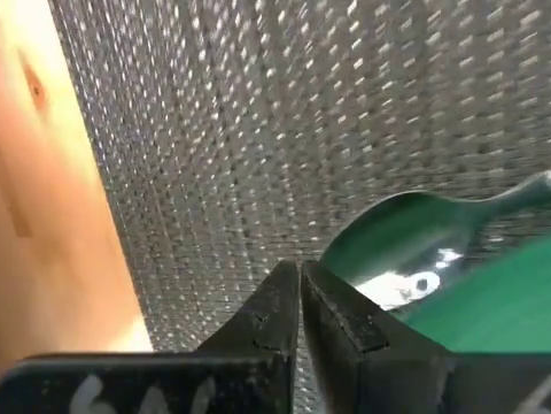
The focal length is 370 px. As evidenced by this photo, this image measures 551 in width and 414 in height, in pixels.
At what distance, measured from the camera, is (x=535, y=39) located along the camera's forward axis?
98mm

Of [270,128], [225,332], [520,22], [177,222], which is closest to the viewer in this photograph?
[225,332]

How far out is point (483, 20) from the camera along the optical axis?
0.328 feet

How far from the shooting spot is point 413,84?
11.1cm

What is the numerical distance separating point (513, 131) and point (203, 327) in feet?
0.459

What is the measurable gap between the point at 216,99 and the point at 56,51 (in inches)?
2.90

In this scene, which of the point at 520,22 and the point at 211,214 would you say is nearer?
the point at 520,22

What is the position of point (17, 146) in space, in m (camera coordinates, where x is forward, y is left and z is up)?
(0.171, 0.122, 0.028)

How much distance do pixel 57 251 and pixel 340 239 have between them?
0.467ft

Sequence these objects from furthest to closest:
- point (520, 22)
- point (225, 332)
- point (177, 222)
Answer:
1. point (177, 222)
2. point (520, 22)
3. point (225, 332)

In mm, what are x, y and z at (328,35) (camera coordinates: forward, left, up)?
(113, -16, 52)

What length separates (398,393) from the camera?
45 mm

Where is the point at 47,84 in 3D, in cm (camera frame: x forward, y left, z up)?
(15.4, 9.7, 5.2)

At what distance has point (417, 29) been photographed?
10.5 cm

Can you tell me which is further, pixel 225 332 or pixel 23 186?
pixel 23 186

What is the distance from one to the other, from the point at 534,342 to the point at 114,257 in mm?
172

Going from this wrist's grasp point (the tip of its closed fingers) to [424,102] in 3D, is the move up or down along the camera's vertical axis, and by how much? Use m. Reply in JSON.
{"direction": "up", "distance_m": 0.051}

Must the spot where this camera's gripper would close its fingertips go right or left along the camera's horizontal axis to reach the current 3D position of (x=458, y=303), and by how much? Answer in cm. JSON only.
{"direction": "right", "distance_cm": 5.7}

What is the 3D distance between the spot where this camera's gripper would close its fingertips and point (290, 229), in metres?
0.032

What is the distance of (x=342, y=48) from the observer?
0.113m

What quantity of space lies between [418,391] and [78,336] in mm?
209

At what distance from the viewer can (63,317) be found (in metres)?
0.200

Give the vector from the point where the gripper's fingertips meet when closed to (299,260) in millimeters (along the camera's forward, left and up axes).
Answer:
(34, -2, 0)

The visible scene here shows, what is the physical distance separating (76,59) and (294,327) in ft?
0.454

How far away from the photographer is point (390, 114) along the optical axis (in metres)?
0.117

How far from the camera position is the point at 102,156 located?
156mm

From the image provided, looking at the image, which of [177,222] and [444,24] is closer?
[444,24]
